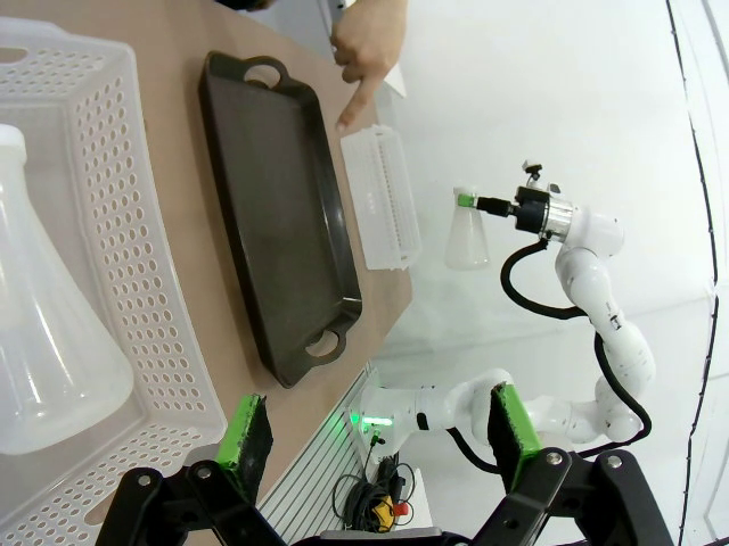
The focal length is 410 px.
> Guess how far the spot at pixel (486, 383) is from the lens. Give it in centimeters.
The depth is 98.2 cm.
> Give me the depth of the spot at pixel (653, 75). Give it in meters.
It's about 1.252 m away.
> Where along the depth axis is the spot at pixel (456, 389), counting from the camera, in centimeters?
Estimated at 102.0 cm.
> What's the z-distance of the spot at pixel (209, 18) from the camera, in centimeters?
I'd estimate 41.3 cm.
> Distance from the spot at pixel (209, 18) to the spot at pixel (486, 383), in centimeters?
About 95.7 cm apart.
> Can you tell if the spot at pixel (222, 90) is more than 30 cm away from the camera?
Yes.
